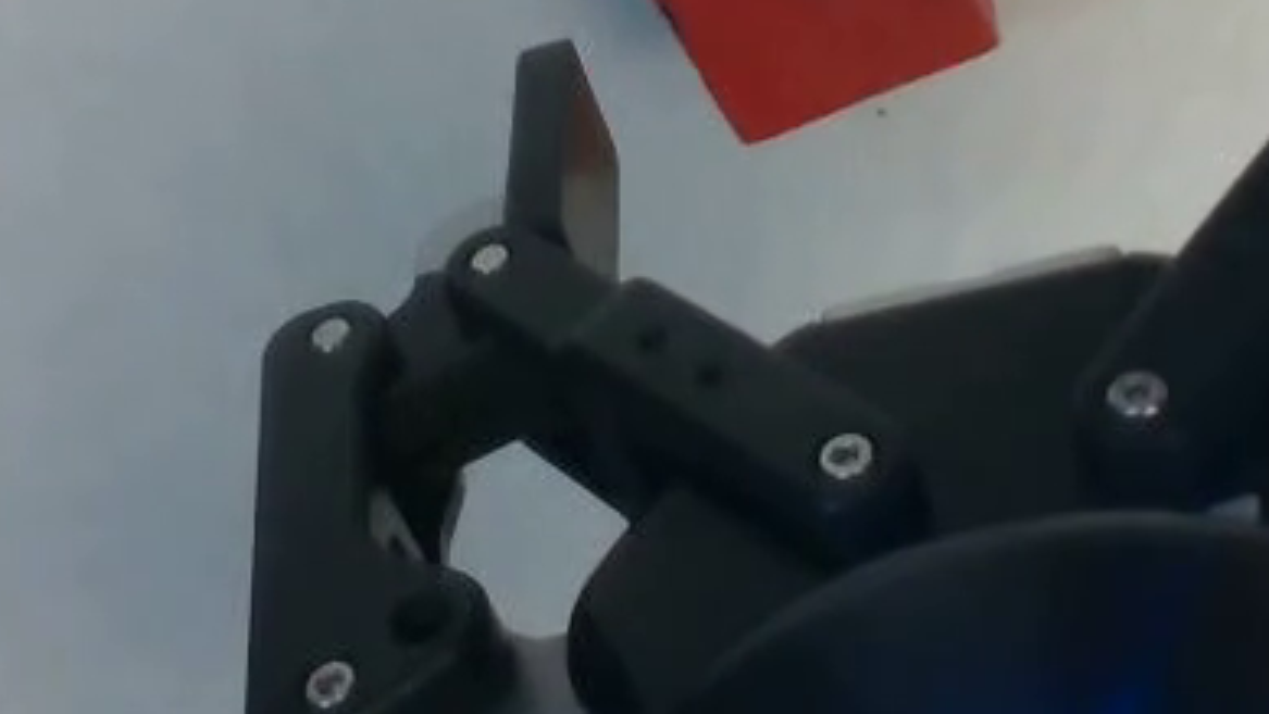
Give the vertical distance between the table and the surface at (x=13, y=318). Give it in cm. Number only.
0.0
